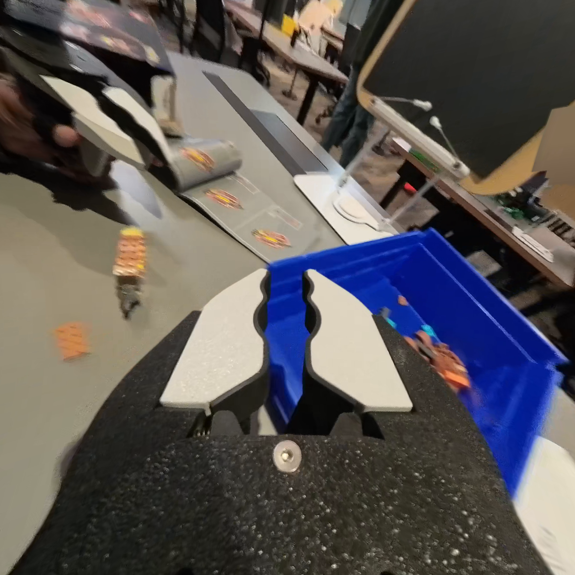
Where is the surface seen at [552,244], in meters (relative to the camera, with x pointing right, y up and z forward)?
(1.545, 0.250, 1.404)

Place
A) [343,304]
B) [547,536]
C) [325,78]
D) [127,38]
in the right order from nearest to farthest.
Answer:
[343,304] → [547,536] → [127,38] → [325,78]

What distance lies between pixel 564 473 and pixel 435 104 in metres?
0.53

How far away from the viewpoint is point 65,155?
0.826 feet

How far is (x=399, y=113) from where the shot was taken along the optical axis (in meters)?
0.42

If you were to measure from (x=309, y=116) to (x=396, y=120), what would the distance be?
3.78m

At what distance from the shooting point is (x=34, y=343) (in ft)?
0.63

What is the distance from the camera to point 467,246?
1.74m

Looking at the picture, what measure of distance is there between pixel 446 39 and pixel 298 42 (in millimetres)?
3055

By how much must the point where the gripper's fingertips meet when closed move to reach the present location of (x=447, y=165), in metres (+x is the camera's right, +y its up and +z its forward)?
(0.251, 0.183, 0.233)

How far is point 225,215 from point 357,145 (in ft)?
7.15

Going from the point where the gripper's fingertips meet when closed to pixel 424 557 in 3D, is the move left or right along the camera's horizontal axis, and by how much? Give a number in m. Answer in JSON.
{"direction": "right", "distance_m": 0.022}

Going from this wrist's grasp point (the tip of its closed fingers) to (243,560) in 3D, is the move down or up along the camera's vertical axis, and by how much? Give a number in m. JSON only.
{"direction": "down", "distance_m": 0.051}

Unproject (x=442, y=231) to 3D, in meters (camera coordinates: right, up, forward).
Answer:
(1.193, 0.436, 1.861)

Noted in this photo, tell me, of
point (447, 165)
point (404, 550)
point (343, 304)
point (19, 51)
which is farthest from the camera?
point (447, 165)

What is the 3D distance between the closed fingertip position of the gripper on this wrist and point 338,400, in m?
0.09

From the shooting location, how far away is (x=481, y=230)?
54.43 inches

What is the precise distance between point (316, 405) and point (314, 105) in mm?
4835

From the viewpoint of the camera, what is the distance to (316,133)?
3169mm

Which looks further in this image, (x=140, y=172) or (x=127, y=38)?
(x=127, y=38)

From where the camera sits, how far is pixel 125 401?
0.06 m

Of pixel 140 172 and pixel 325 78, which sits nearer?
pixel 140 172

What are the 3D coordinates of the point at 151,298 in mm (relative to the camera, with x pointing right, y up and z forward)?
(-139, -11, 247)

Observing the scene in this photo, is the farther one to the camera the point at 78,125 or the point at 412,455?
the point at 78,125

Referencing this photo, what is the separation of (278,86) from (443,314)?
4591 millimetres

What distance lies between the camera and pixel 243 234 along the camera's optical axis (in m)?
0.35

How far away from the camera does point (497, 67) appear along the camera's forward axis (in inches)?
13.09
